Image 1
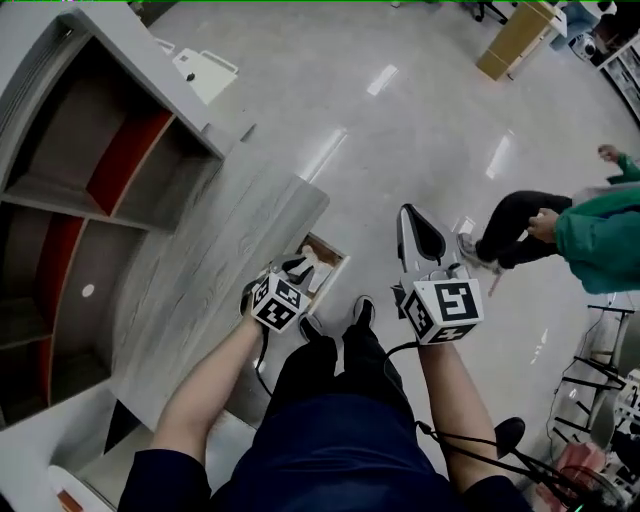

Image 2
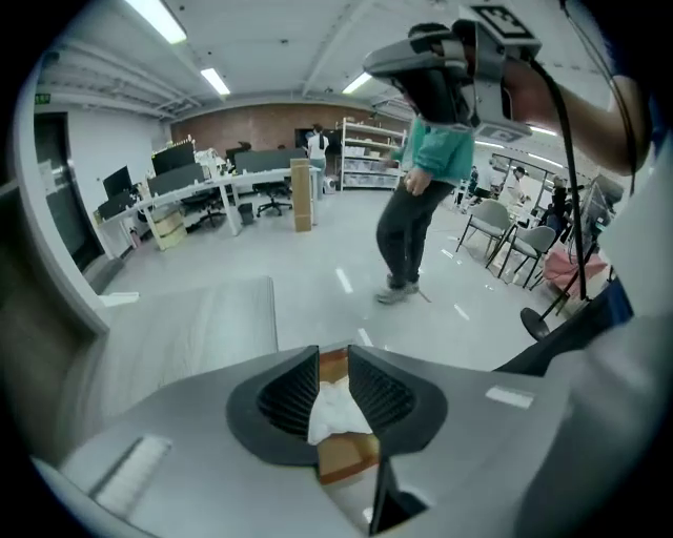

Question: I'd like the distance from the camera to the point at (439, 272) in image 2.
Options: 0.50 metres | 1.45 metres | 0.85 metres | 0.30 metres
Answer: 1.45 metres

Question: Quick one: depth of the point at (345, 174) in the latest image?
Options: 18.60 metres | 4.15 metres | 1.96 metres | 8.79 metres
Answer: 4.15 metres

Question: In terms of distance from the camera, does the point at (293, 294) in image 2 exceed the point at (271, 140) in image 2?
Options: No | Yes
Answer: No

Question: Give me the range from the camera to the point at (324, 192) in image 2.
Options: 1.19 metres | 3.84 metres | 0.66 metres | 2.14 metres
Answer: 3.84 metres

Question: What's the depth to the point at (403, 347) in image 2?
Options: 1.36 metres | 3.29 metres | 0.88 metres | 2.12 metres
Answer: 0.88 metres

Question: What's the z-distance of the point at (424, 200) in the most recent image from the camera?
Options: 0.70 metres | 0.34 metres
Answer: 0.70 metres

